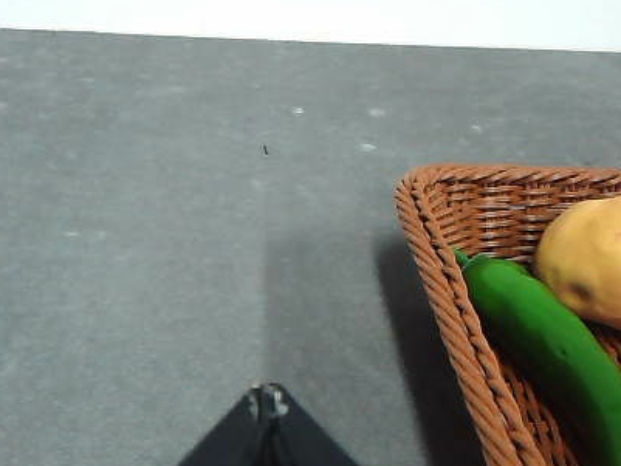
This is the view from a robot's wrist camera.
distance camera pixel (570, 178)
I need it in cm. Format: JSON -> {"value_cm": 36.4}
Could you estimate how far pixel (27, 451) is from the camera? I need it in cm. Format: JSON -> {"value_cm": 26.1}
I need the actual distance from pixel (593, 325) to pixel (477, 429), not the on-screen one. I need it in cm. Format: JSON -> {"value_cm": 14.4}
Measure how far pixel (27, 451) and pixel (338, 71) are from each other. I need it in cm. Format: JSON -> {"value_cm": 50.8}
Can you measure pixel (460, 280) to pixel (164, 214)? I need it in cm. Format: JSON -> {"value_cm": 21.0}
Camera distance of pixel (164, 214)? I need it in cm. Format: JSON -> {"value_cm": 42.5}
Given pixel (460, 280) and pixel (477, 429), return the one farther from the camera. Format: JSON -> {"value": "pixel (460, 280)"}
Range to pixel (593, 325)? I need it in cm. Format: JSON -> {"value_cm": 33.3}
